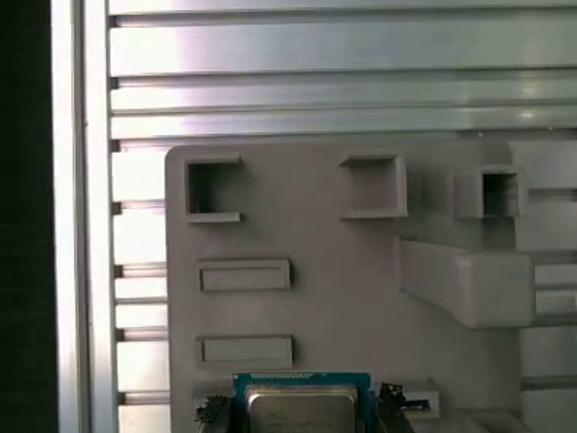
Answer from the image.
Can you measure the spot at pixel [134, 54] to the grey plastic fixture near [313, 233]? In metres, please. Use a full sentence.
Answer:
The segment joining the spot at pixel [134, 54] and the grey plastic fixture near [313, 233] has a length of 0.161 m.
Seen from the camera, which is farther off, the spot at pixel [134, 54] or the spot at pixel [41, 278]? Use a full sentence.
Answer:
In this photo, of the spot at pixel [134, 54] and the spot at pixel [41, 278], the more distant one is the spot at pixel [41, 278].
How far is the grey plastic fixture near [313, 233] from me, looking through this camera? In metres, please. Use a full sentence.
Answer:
The grey plastic fixture near [313, 233] is at a depth of 0.360 m.
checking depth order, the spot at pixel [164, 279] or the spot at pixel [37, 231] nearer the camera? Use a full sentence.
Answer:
Out of the spot at pixel [164, 279] and the spot at pixel [37, 231], closest to the camera is the spot at pixel [164, 279].
